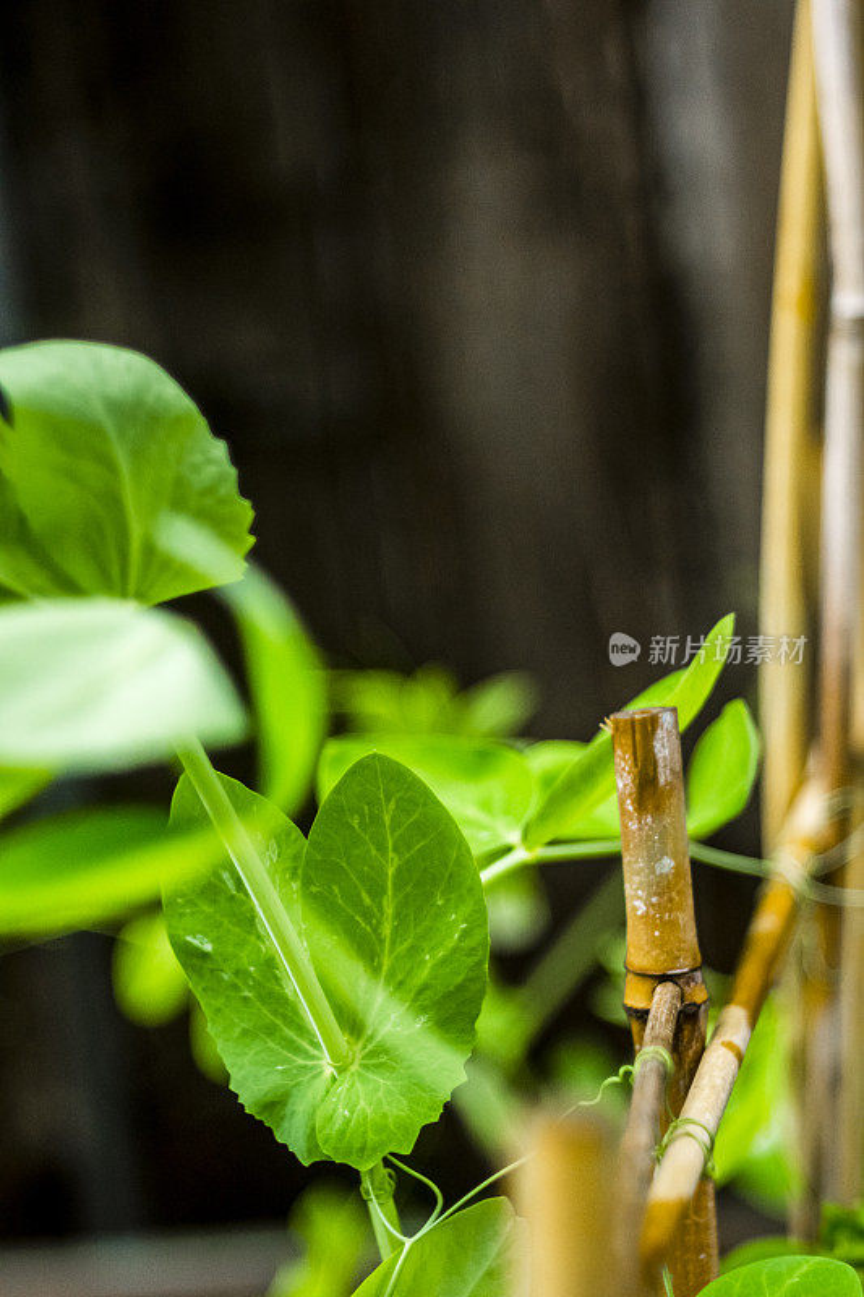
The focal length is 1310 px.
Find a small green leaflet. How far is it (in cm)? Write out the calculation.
Position in the image: (360, 957)
Endpoints: (341, 1161), (357, 762)
Span in pixels = √((357 − 341)² + (1161 − 762)²) = 399 px
Physical span ≈ 7.0 cm
Distance from the camera = focal length × physical span / span in pixels = 1310 × 7.0 / 399 = 23.0 cm
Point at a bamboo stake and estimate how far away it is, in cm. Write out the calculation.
Position in the image: (733, 1025)
Endpoints: (645, 1263), (821, 787)
Span in pixels = √((821 − 645)² + (1263 − 787)²) = 507 px
Physical span ≈ 9.5 cm
Distance from the camera = focal length × physical span / span in pixels = 1310 × 9.5 / 507 = 24.5 cm
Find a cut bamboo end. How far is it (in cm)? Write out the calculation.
Position in the image: (655, 843)
Endpoints: (645, 707), (665, 973)
Span in pixels = √((665 − 645)² + (973 − 707)²) = 267 px
Physical span ≈ 4.8 cm
Distance from the camera = focal length × physical span / span in pixels = 1310 × 4.8 / 267 = 23.6 cm
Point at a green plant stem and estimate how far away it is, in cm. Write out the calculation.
Position in the image: (265, 902)
Endpoints: (187, 743), (346, 1064)
Span in pixels = √((346 − 187)² + (1064 − 743)²) = 358 px
Physical span ≈ 6.0 cm
Distance from the camera = focal length × physical span / span in pixels = 1310 × 6.0 / 358 = 22.0 cm
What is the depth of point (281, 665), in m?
0.181
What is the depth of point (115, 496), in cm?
20.4
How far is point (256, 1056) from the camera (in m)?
0.237
